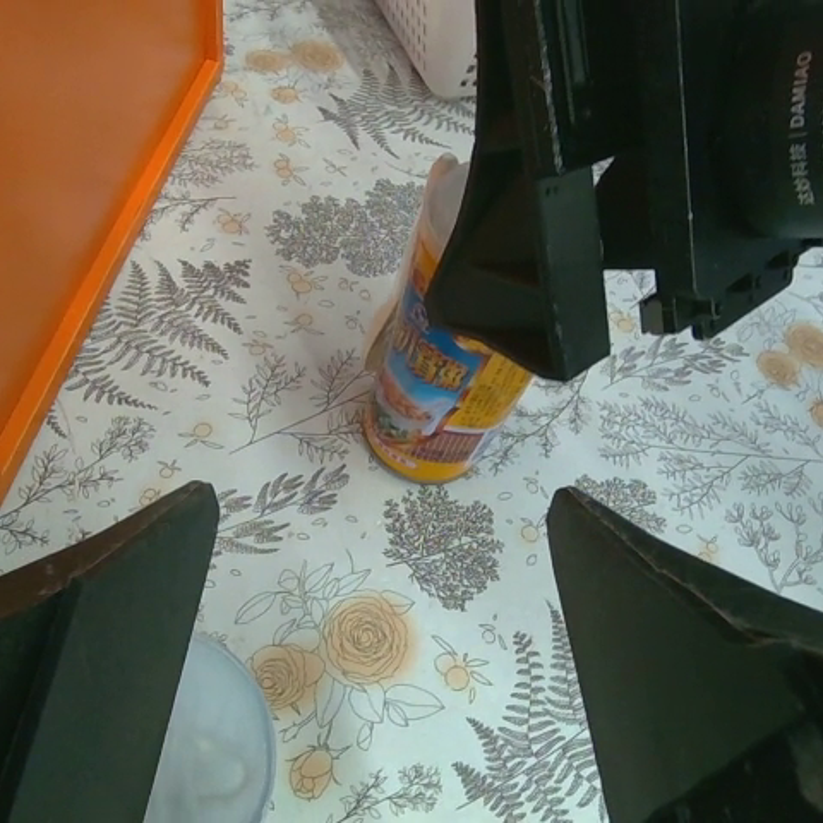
[request] To reach the white basket at (x=434, y=30), which vertical direction in the picture must the pale-lidded can at (x=446, y=393) travel?
[reply] up
[request] The gripper won't move. Which way, right or left in this image, does the pale-lidded can at (x=446, y=393) have to travel to get in line with it?
[reply] left
[request] Quick one: left or right to line the gripper up with the white basket at (x=434, y=30)?
[reply] right
[request] Which is it for the white basket at (x=434, y=30) to reach the pale-lidded can at (x=446, y=393): farther from the camera, or closer to it?
[reply] closer
